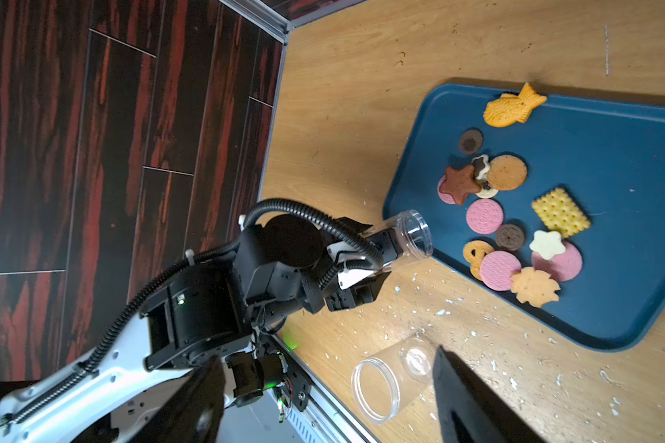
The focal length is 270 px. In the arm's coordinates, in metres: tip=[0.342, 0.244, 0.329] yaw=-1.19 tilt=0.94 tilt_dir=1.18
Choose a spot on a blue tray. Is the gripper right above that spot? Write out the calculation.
Blue tray: at (645, 185)
Where the gripper would land: (513, 292)
Gap right in the image ≈ 0.109 m
Gap up in the image ≈ 0.101 m
Image right, in the arm's axes = (cos(yaw), sin(yaw)) = (cos(-1.19), sin(-1.19)) = (0.372, -0.928)
Image up, in the arm's axes = (-sin(yaw), cos(yaw)) = (0.928, 0.372)
Move = gap right × image right + gap up × image up = 0.109 × (0.372, -0.928) + 0.101 × (0.928, 0.372) = (0.134, -0.064) m
Goal = tip + move = (0.342, 0.244) + (0.134, -0.064) = (0.476, 0.180) m
Distance to move = √(0.134² + (-0.064)²) = 0.148 m
Lined up (within 0.02 m)? 0.148 ≥ 0.02, so no
